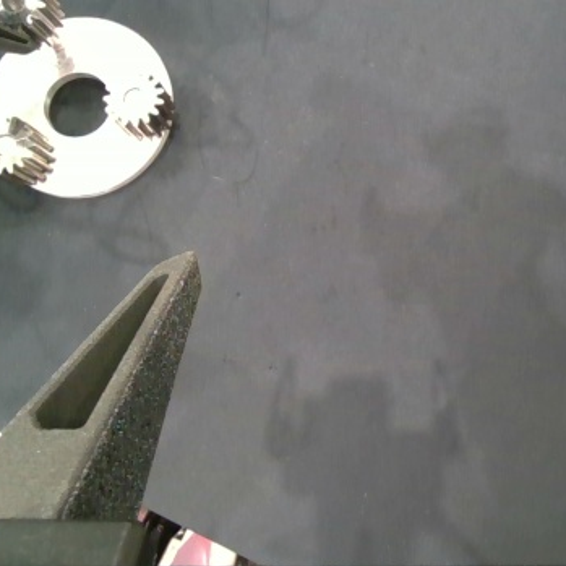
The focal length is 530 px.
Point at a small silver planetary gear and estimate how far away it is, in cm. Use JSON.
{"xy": [15, 151], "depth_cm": 35.0}
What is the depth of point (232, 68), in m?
0.394
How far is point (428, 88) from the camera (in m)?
0.392
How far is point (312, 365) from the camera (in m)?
0.367
